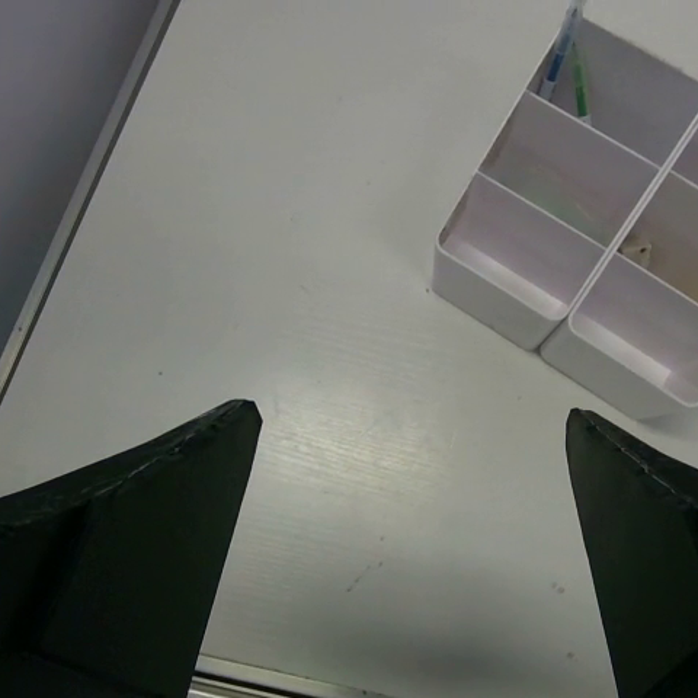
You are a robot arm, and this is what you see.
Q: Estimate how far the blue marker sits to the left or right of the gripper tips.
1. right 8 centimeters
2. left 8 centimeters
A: 1
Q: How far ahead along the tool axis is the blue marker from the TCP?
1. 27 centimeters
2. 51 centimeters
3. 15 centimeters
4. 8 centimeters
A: 1
